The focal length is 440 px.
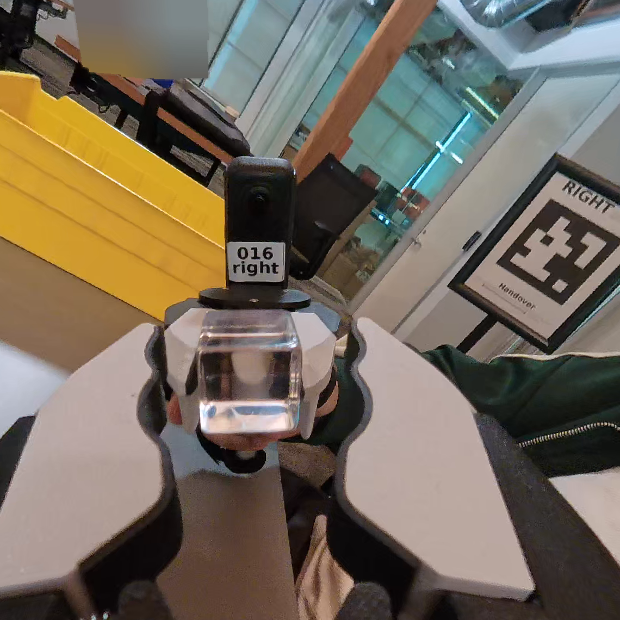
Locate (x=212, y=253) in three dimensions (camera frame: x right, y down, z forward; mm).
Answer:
(-93, -48, 403)

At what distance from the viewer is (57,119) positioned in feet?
1.675

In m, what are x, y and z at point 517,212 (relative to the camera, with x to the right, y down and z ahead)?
(0.405, -0.183, 0.970)

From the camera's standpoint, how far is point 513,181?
349.5cm

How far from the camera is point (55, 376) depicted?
0.279m

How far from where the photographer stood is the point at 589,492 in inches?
13.08

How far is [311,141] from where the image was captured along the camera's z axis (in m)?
2.894

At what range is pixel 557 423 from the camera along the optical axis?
1.383 feet

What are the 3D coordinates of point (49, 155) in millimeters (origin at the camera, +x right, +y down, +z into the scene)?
(-211, -120, 346)

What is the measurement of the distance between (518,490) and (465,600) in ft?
0.080

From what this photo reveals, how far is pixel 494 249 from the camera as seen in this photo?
0.984 meters

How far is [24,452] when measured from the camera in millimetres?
74

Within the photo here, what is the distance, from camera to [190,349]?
7.23 inches
